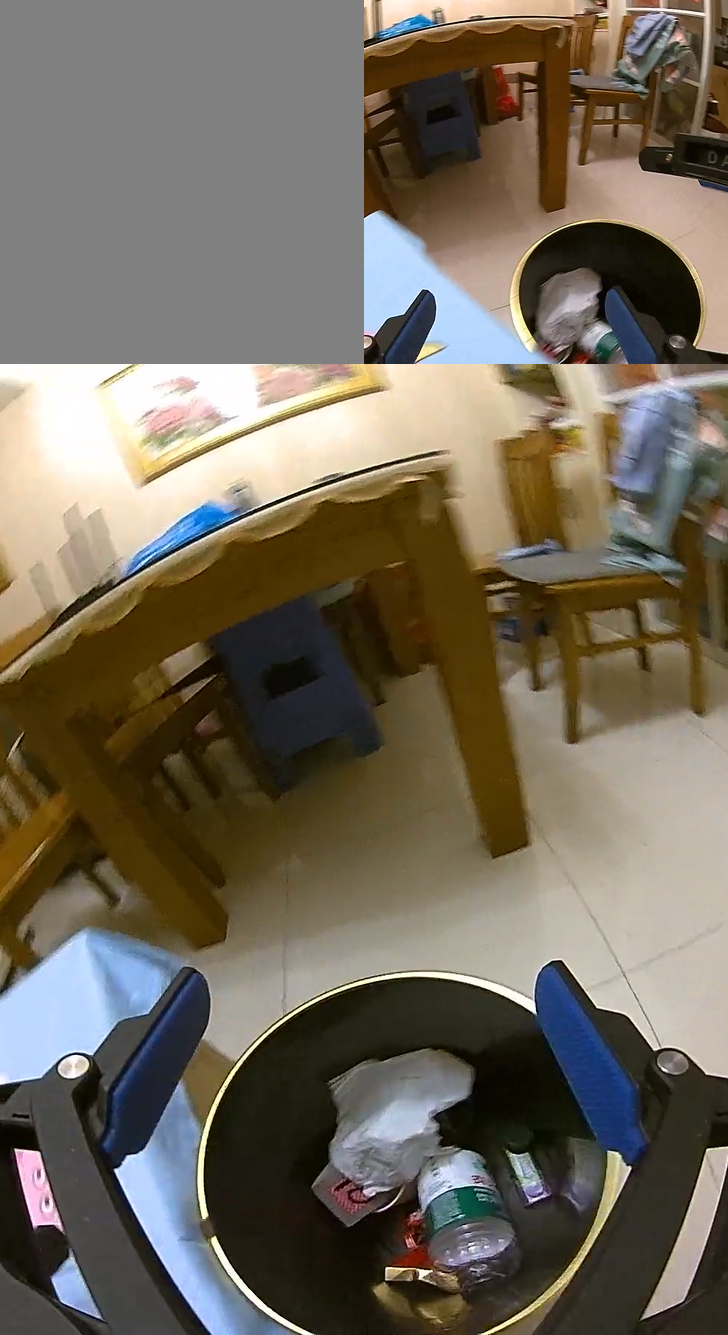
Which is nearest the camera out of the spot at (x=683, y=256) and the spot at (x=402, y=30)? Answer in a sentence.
The spot at (x=683, y=256) is closer to the camera.
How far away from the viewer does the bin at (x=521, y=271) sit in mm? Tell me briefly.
Estimated at 278 mm.
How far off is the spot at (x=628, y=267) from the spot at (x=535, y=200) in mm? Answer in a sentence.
My estimate is 777 mm.
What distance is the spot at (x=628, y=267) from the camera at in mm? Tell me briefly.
Estimated at 372 mm.
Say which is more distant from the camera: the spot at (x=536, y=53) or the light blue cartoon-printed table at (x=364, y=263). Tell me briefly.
Looks like the spot at (x=536, y=53).
